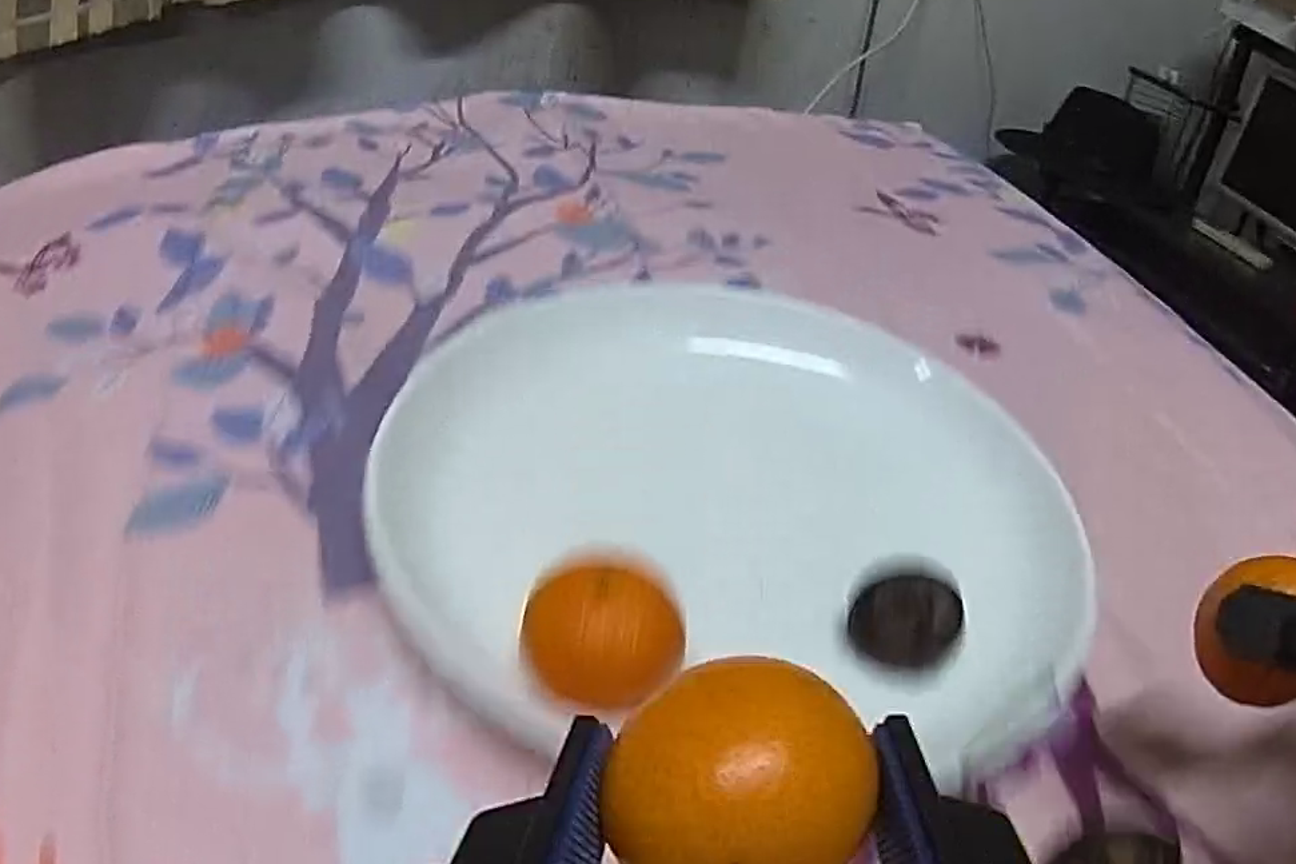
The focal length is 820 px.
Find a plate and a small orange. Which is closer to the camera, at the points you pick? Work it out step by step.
Plate: pixel (752, 409), depth: about 35.2 cm
Small orange: pixel (603, 630), depth: about 21.1 cm
Compare the depths: 21.1 < 35.2
Closer to the camera: small orange
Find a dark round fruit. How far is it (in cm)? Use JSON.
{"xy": [905, 620], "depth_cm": 25.0}
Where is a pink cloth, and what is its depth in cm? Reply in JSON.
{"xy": [82, 597], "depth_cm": 21.7}
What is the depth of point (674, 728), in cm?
10.3
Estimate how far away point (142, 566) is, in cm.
23.4
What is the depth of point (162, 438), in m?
0.28
